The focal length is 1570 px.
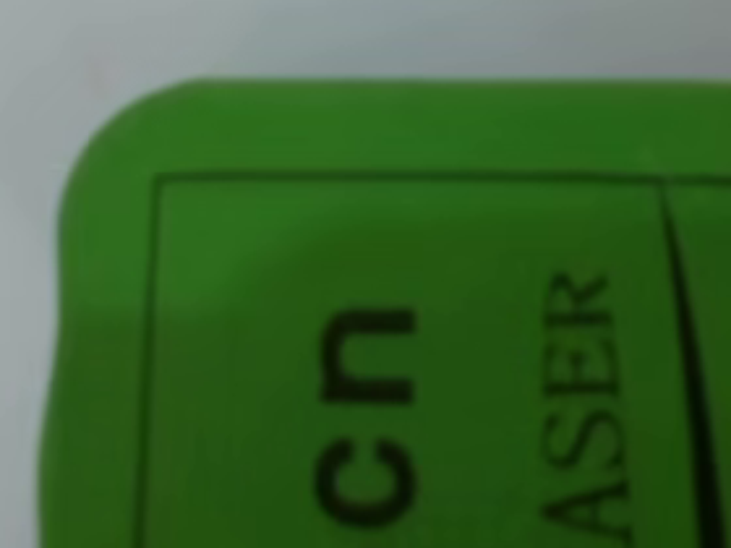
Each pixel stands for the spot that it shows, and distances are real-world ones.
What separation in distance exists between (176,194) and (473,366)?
20 millimetres

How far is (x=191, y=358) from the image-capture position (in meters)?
0.092

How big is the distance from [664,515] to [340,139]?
29 mm

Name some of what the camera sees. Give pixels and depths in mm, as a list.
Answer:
- eraser (479, 491): 91 mm

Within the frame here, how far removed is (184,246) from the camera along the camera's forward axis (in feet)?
0.303

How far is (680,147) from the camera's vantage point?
0.093m

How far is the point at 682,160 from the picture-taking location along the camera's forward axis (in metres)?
0.093

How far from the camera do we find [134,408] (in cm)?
9.2

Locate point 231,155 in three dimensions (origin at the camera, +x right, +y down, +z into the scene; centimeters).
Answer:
(-0.8, -0.7, 9.3)

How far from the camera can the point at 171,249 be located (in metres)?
0.092

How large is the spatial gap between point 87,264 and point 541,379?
1.08 inches

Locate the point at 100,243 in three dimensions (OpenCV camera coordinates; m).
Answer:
(-0.015, -0.002, 0.093)

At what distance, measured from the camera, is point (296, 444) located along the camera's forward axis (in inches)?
3.60

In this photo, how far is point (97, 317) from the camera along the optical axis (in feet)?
0.302
